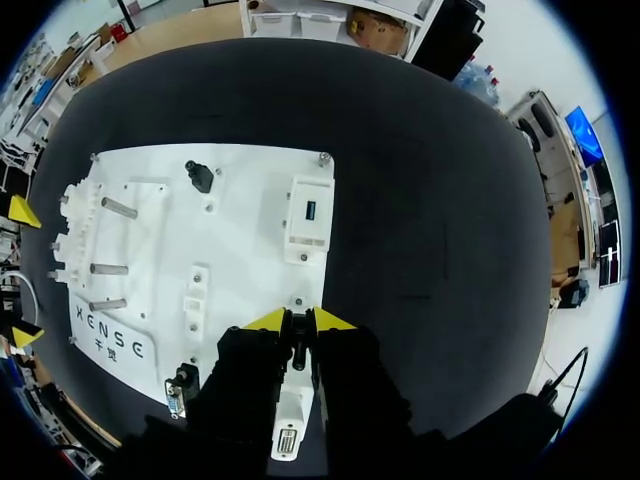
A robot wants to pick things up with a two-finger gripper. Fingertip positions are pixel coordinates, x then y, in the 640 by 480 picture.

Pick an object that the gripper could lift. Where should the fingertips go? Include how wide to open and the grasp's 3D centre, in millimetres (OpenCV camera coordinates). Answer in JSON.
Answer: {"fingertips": [[189, 204], [226, 165]], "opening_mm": 39, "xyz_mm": [-74, -36, 138]}

